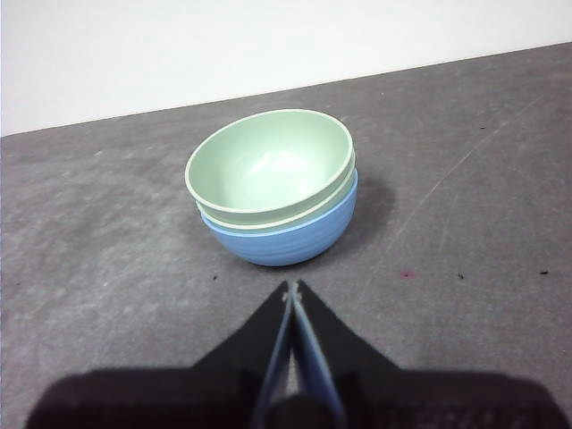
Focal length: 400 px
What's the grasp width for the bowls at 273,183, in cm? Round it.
Maybe 12 centimetres.
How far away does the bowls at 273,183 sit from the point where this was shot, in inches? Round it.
Estimated at 15 inches.
